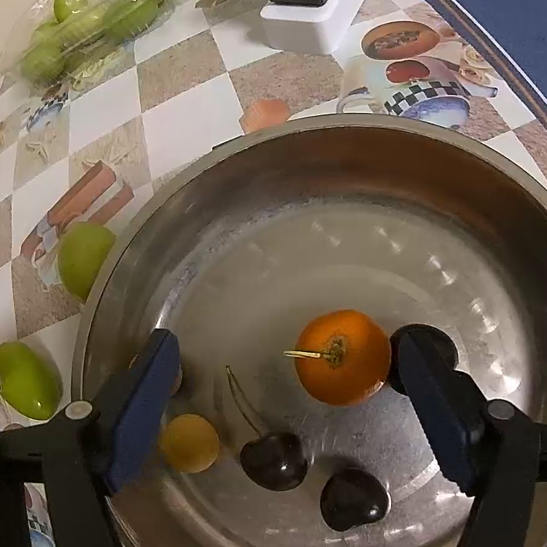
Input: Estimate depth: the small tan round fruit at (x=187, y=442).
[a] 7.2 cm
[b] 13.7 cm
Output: [b]
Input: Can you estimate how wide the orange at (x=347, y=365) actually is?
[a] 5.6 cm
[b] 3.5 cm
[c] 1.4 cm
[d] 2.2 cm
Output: [b]
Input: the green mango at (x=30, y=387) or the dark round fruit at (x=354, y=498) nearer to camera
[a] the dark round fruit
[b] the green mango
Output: [a]
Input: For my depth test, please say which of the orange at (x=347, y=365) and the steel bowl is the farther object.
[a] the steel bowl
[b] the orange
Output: [a]
